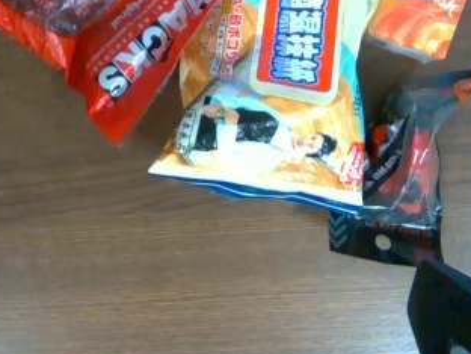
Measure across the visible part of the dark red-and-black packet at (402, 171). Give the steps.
Real span ≈ 12.0 cm
Edge pixels: (379, 260), (427, 77)
Span in pixels = sqrt((427 - 379)^2 + (260 - 77)^2) = 189 px
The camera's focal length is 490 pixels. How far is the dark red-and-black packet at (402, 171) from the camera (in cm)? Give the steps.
Depth = focal length * real span / span in pixels = 490 * 12.0 / 189 = 31.1 cm
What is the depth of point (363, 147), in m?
0.295
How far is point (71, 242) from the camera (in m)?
0.336
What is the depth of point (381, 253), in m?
0.317
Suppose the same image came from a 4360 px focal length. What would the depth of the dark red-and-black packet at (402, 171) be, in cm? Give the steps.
Depth = focal length * real span / span in pixels = 4360 * 12.0 / 189 = 276.8 cm
